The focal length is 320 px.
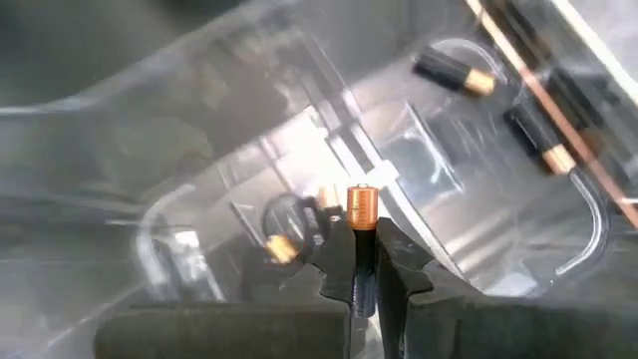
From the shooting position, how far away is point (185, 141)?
188 mm

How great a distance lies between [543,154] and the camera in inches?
6.77

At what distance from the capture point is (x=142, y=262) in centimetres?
17.8

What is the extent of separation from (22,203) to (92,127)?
59 millimetres

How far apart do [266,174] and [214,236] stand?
4.5cm

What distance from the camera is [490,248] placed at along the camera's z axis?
0.169m

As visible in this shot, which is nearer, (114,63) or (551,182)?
(551,182)

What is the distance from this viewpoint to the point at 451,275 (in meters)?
0.069

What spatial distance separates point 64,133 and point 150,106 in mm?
54

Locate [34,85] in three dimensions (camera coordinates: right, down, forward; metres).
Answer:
(-0.179, -0.060, 0.199)

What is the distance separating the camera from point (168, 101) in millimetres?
193

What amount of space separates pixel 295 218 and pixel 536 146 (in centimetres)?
13.7

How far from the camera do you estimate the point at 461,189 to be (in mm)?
175

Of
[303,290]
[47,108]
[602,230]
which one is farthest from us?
[47,108]

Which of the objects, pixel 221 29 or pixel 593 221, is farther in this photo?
pixel 221 29

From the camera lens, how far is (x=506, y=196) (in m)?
0.174

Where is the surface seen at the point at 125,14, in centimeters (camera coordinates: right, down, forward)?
(-12.7, -10.7, 20.5)

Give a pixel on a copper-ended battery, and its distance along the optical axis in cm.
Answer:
[361,203], 9.9 cm
